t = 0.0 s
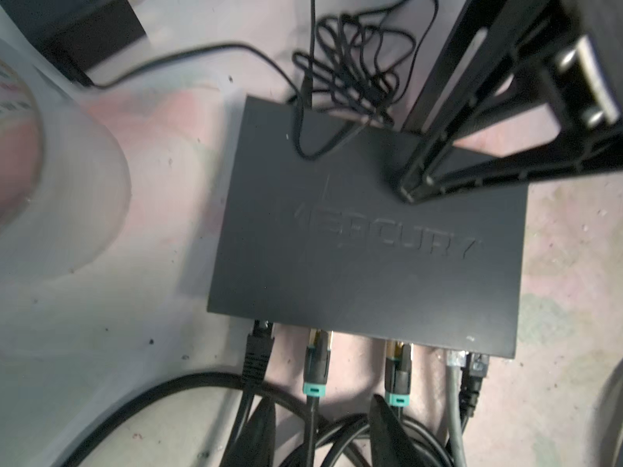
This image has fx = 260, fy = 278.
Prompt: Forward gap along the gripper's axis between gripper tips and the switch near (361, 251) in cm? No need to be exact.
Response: 6

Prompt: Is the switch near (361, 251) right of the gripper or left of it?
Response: right

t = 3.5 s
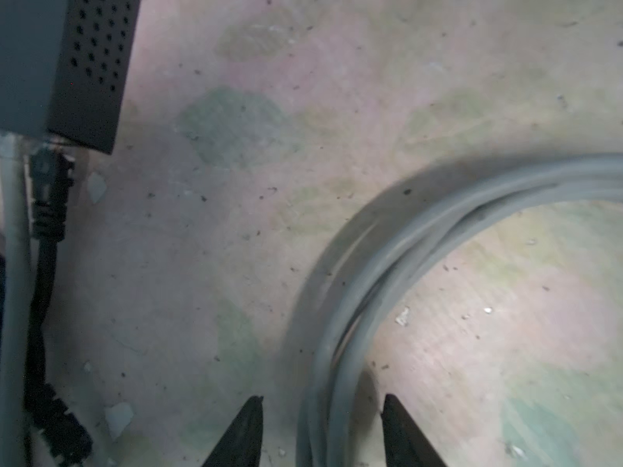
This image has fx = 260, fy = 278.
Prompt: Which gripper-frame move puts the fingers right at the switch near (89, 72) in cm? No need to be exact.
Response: left 8, up 10 and forward 5

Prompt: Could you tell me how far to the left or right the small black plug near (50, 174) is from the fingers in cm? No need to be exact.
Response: left 9

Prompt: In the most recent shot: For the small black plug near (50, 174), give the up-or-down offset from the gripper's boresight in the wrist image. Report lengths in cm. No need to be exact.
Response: up 7

